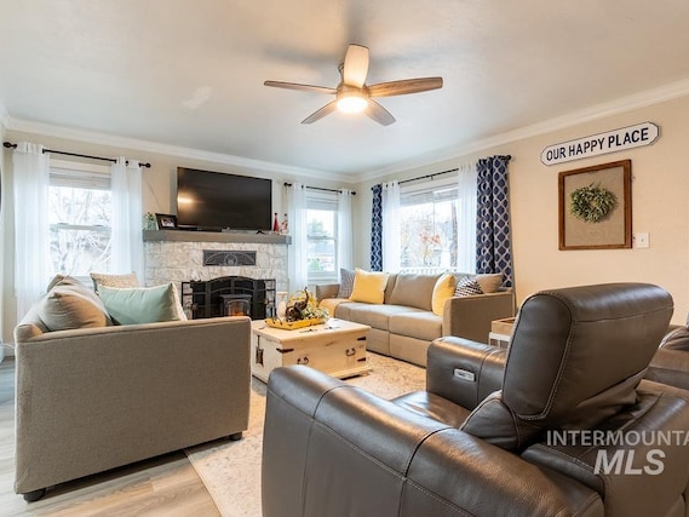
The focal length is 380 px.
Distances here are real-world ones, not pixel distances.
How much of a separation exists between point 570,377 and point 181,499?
1.69 meters

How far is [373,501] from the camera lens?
2.70 ft

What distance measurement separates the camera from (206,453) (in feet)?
6.57

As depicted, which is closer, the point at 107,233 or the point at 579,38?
the point at 579,38

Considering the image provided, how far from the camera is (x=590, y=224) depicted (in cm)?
363

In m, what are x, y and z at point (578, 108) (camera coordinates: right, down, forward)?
(2.17, -1.40, 3.56)

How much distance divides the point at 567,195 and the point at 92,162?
16.8 ft

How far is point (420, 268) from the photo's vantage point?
536 cm

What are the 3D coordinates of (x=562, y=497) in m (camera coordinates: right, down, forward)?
(0.35, 0.39, 0.62)

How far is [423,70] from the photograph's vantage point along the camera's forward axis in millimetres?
2807

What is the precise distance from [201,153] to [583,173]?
439cm

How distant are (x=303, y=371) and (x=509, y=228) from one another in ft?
12.2

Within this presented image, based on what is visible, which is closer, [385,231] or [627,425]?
[627,425]

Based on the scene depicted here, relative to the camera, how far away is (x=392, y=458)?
2.64 feet

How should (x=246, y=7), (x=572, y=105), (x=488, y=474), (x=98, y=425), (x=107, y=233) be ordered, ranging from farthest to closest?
(x=107, y=233) → (x=572, y=105) → (x=246, y=7) → (x=98, y=425) → (x=488, y=474)

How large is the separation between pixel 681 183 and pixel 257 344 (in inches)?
146

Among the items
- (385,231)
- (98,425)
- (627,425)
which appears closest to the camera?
(627,425)

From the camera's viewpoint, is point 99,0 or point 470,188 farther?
point 470,188

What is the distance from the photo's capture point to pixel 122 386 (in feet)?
5.76

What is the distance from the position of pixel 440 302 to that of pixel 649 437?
3001 millimetres

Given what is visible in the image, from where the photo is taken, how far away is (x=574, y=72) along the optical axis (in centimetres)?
286

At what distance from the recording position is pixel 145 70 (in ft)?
9.03

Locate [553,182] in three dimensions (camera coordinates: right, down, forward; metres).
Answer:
(2.13, -0.78, 3.90)
